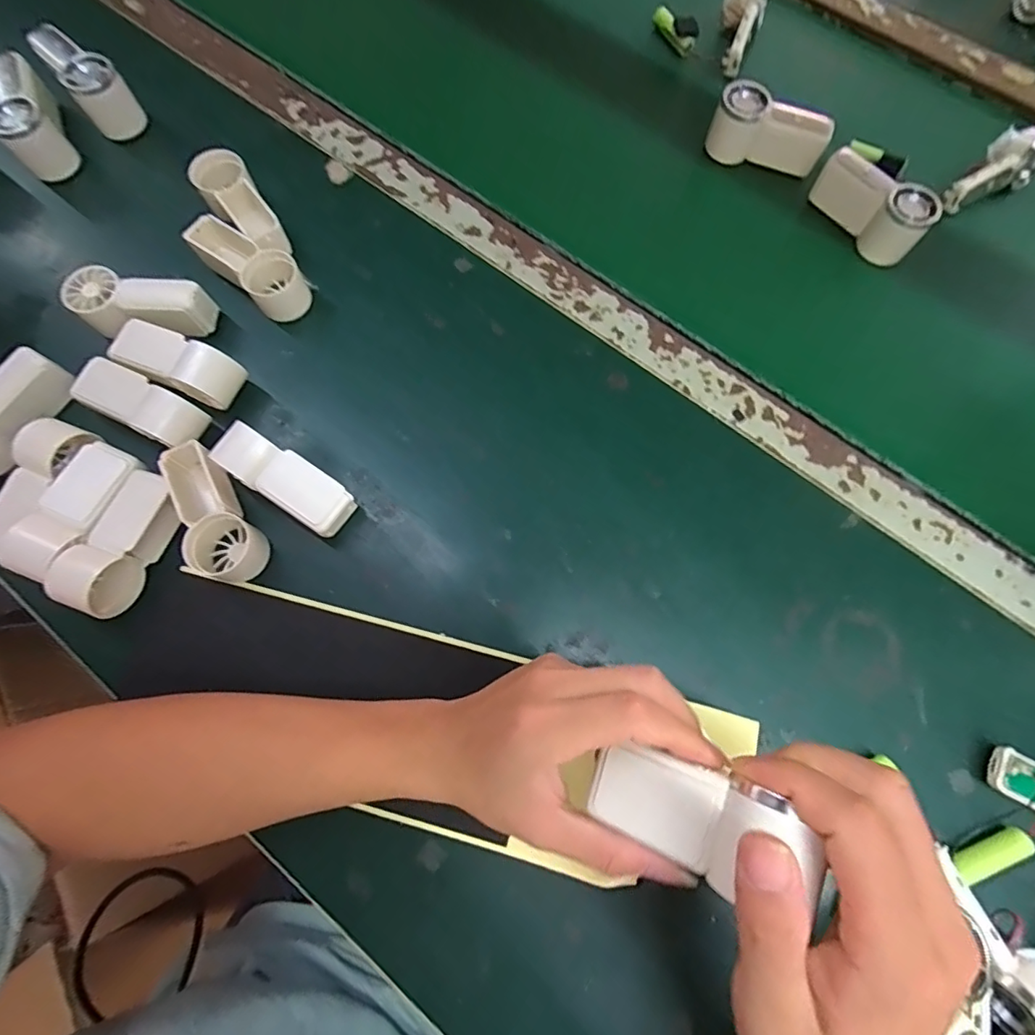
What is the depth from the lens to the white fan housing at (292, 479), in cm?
34.9
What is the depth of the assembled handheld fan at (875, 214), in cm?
43.3
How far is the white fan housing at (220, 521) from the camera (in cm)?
34.1
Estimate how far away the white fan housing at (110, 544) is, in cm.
33.1
